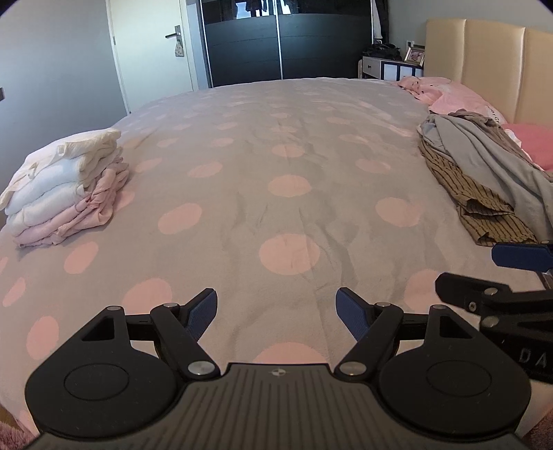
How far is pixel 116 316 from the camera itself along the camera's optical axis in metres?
0.079

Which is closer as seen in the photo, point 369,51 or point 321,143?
point 321,143

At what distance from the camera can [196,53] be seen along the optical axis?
1.959 meters

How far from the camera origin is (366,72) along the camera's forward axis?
1.768 metres

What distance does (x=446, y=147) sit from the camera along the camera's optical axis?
0.458 meters

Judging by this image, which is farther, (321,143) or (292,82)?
(292,82)

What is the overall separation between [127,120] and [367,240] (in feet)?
4.356

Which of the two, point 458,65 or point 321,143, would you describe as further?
point 458,65

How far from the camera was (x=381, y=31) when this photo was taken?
1.814 m

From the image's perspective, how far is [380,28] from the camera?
1791 millimetres

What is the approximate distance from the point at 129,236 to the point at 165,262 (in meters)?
0.101

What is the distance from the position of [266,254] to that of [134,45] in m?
2.817

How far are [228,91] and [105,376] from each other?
1.425 metres

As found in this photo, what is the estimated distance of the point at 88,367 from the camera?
0.049m

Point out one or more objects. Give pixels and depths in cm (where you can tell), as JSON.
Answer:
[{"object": "grey garment", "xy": [491, 166], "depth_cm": 35.9}, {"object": "brown striped shirt", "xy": [484, 211], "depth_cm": 31.9}, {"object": "door", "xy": [149, 52], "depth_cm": 189.1}, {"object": "beige headboard", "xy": [484, 69]}, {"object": "dark wardrobe", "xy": [287, 45], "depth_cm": 198.0}]

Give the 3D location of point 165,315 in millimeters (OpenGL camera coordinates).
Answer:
(-42, -32, -86)

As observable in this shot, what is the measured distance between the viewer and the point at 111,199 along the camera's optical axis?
422 mm

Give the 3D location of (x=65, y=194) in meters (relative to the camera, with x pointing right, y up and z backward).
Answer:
(-0.360, 0.061, -0.327)
